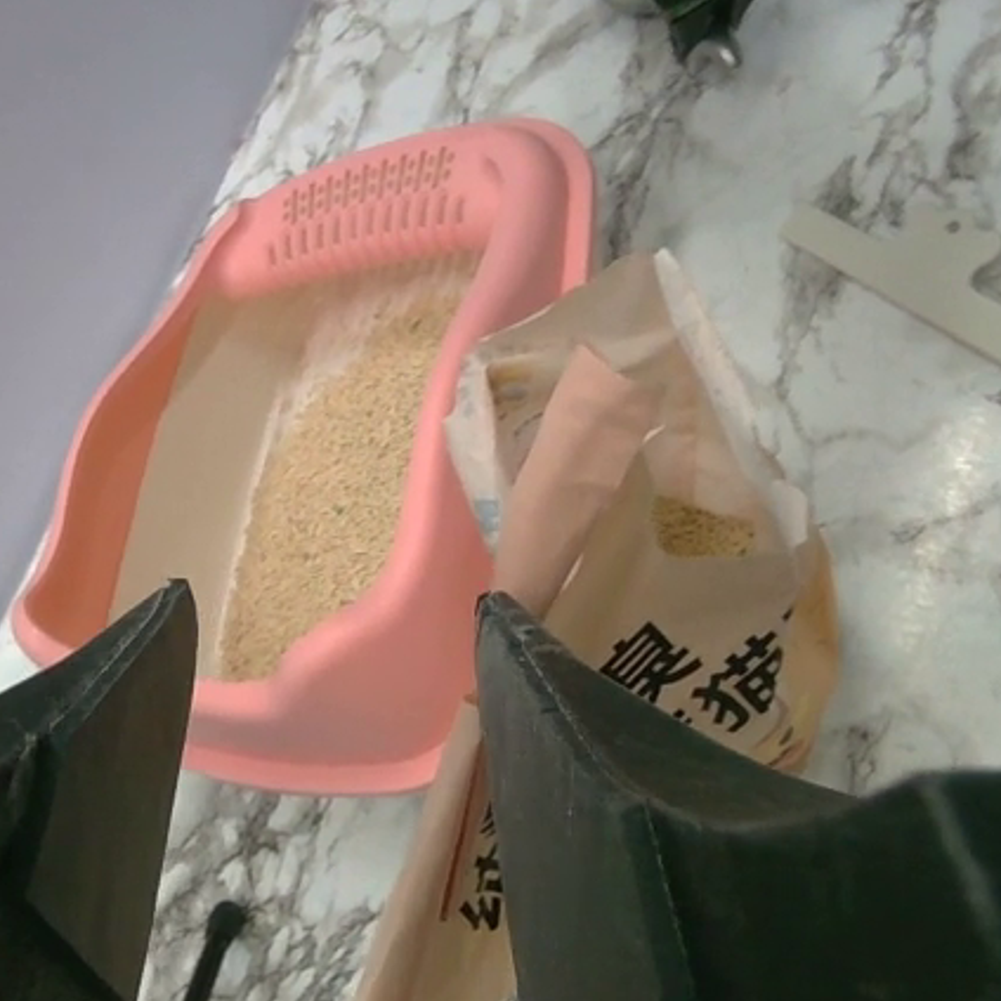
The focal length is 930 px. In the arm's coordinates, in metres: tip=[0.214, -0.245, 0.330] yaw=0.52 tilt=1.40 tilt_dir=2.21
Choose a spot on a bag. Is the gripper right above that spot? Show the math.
Bag: at (704, 570)
Where the gripper would land: (778, 840)
Error right in the picture ≈ 0.035 m (measured in the arm's xy plane; from this camera angle, the point appears left of the landing spot)
Error up in the picture ≈ 0.037 m
Picture right, in the arm's axes = (cos(yaw), sin(yaw)) = (cos(0.52), sin(0.52)) = (0.868, 0.497)
Picture up, in the arm's axes = (-sin(yaw), cos(yaw)) = (-0.497, 0.868)
Move = error right · picture right + error up · picture up = 0.035 · (0.868, 0.497) + 0.037 · (-0.497, 0.868) = (0.012, 0.050) m
Goal = tip + move = (0.214, -0.245) + (0.012, 0.050) = (0.226, -0.195) m
Length of the move = √(0.012² + 0.050²) = 0.051 m
Lined up (within 0.02 m)? 0.051 ≥ 0.02, so no
